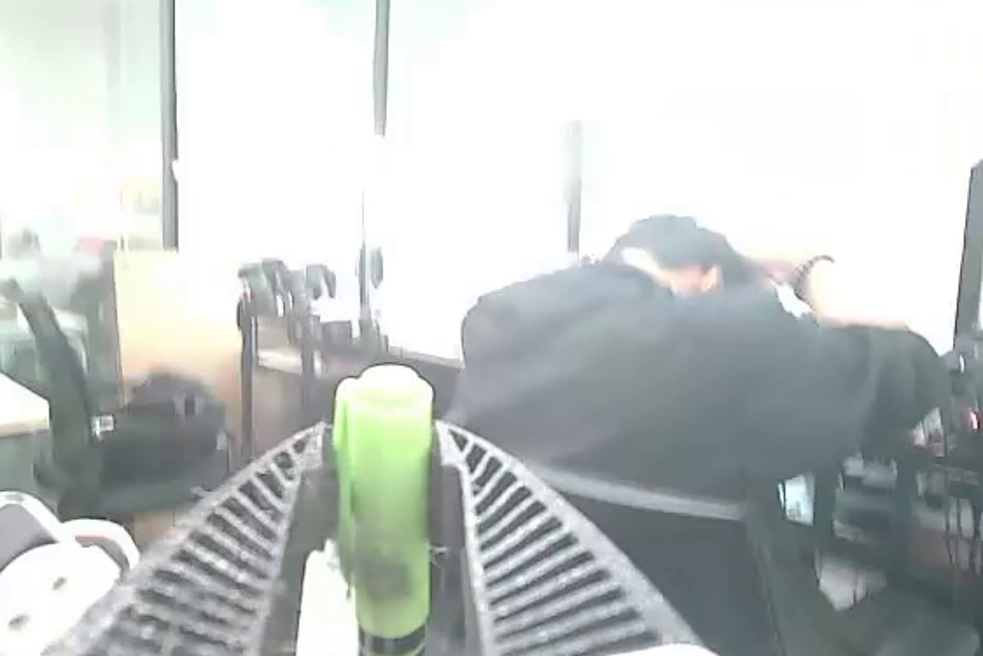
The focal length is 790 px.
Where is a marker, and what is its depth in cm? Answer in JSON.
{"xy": [382, 408], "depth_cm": 12.0}
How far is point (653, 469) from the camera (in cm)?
68.6
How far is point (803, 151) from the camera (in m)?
1.844
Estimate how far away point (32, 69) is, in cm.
272.4
